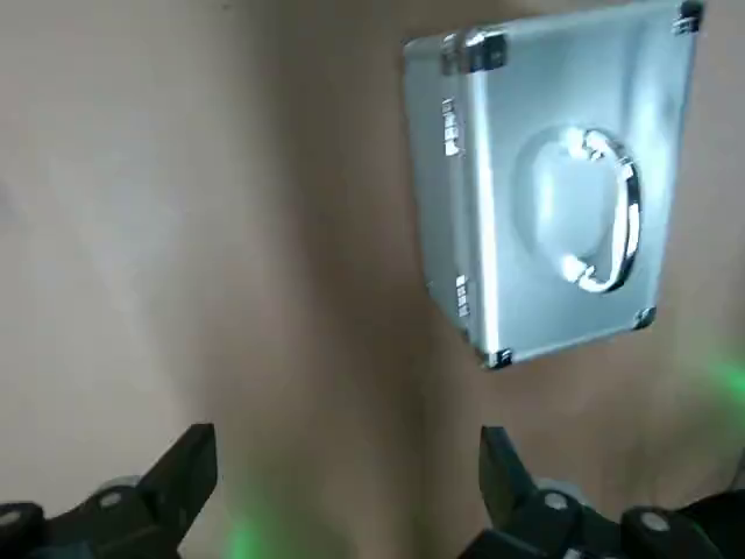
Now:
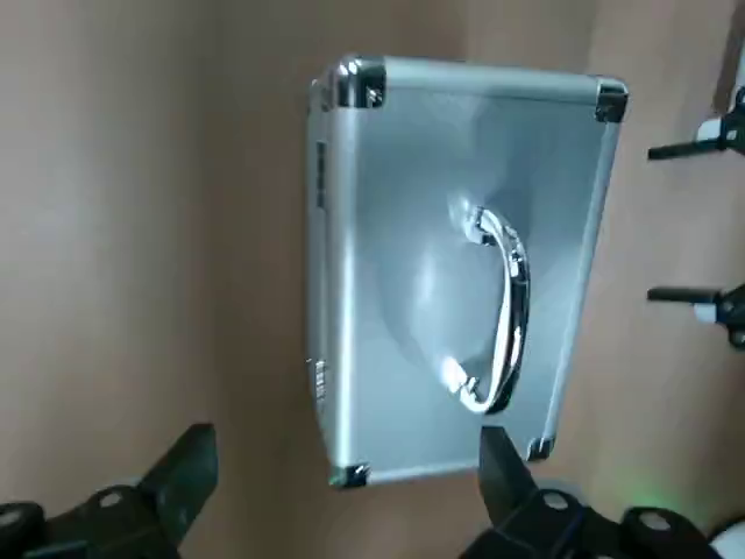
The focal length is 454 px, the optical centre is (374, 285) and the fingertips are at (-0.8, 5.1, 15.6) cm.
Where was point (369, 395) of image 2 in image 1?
[509, 294]
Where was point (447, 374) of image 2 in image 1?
[567, 268]
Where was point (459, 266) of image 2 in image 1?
[570, 179]
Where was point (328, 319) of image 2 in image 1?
[469, 242]
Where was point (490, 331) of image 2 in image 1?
[601, 227]
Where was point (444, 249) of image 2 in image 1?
[557, 169]
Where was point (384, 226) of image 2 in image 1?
[511, 159]
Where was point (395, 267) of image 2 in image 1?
[521, 190]
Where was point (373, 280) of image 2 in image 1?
[505, 204]
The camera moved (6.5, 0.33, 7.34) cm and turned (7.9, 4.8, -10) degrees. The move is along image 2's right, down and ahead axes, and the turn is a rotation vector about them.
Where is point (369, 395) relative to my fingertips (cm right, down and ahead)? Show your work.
In image 1: (509, 294)
Lens distortion: small
Corrected for the turn = (509, 294) rotated by (-7.9, -4.8, 10) degrees = (461, 376)
Disparity in x = 461 - 369 = 92 px
Pixels from centre = 461 - 374 = 87 px
Depth = (focal length × move right - pixels from centre × move ahead) / disparity = (454 × 6.5 - 87 × 7.34) / 92 = (2951 - 638.58) / 92 = 2312.42 / 92 = 25.1 cm
Right of the camera = (x - centre x) × depth / focal length = (369 - 374) × 25.1 / 454 = -0.3 cm
Down from the camera = (y - centre y) × depth / focal length = (395 - 285) × 25.1 / 454 = 6.1 cm
Offset = (right, down, depth) - fingertips = (-0.3, 6.1, 25.1) - (-0.8, 5.1, 15.6) = (0.5, 1.0, 9.5) cm
Between the fingers? no
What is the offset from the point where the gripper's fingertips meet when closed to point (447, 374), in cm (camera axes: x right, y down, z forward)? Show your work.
In image 1: (567, 268)
Lens distortion: small
Corrected for the turn = (567, 268) rotated by (-7.9, -4.8, 10) degrees = (520, 360)
Disparity in x = 520 - 447 = 73 px
Pixels from centre = 520 - 374 = 146 px
Depth = (focal length × move right - pixels from centre × move ahead) / disparity = (454 × 6.5 - 146 × 7.34) / 73 = (2951 - 1071.64) / 73 = 1879.36 / 73 = 25.7 cm
Right of the camera = (x - centre x) × depth / focal length = (447 - 374) × 25.7 / 454 = 4.1 cm
Down from the camera = (y - centre y) × depth / focal length = (374 - 285) × 25.7 / 454 = 5.0 cm
Offset = (right, down, depth) - fingertips = (4.1, 5.0, 25.7) - (-0.8, 5.1, 15.6) = (4.9, -0.1, 10.1) cm
Between the fingers? no
